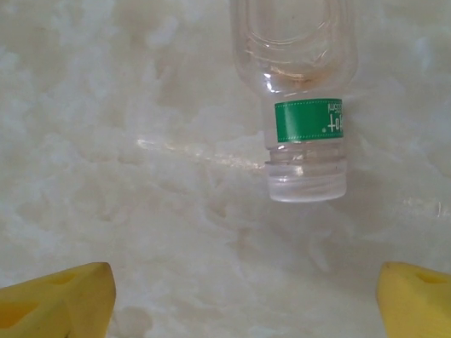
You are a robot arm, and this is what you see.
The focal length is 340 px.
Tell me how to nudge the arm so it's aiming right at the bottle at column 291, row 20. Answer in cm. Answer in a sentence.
Move 2.9 cm right and 5.6 cm up to align with the bottle.
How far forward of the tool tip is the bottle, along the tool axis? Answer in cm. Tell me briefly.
Still 14.6 cm.
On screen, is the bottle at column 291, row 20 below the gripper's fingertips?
No.
